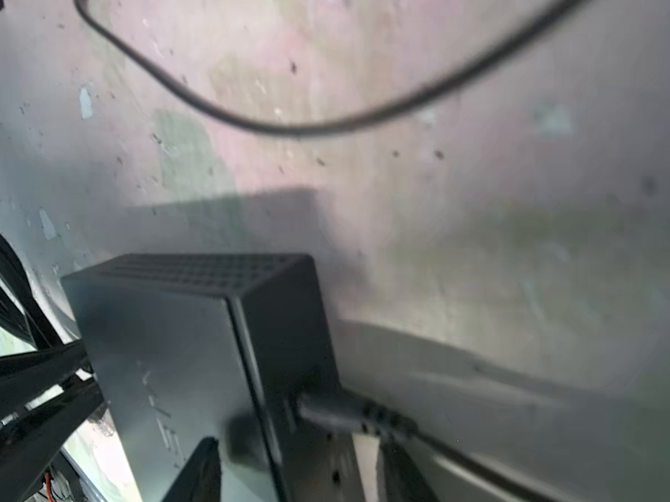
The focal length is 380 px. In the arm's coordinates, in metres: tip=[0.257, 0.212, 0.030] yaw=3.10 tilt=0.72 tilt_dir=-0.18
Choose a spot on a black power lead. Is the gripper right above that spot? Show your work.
Black power lead: at (347, 414)
Spot straight below the gripper: (289, 455)
Error right in the picture: about 0.014 m
Error up in the picture: about 0.020 m
Picture right, in the arm's axes = (cos(yaw), sin(yaw)) = (cos(3.10), sin(3.10)) = (-0.999, 0.042)
Picture up, in the arm's axes = (-sin(yaw), cos(yaw)) = (-0.042, -0.999)
Move = error right * picture right + error up * picture up = 0.014 * (-0.999, 0.042) + 0.020 * (-0.042, -0.999) = (-0.015, -0.019) m
Target = tip + move = (0.257, 0.212) + (-0.015, -0.019) = (0.242, 0.193) m
Distance to move = sqrt((-0.015)^2 + (-0.019)^2) = 0.024 m
Lined up (within 0.02 m)? 0.024 >= 0.02, so no
